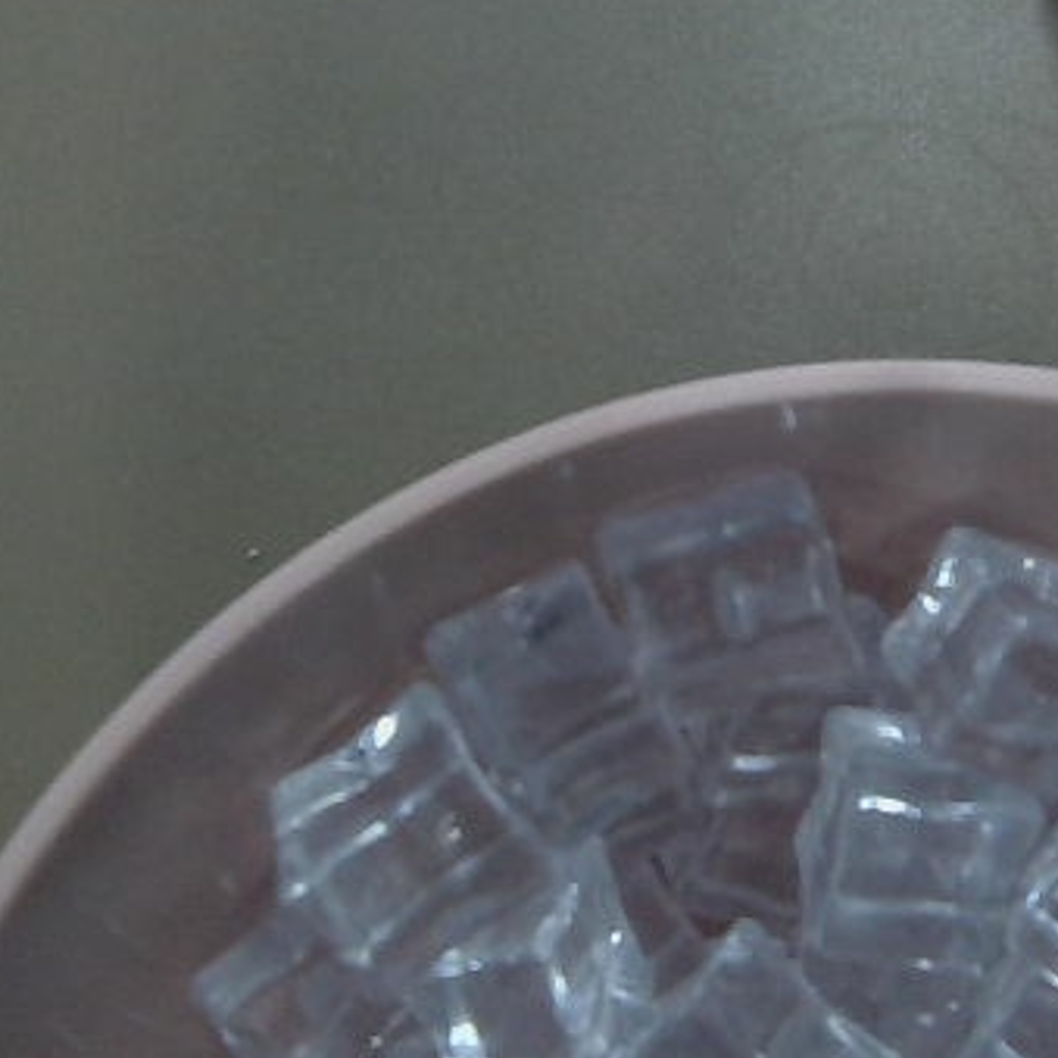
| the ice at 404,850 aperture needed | 2.4cm |
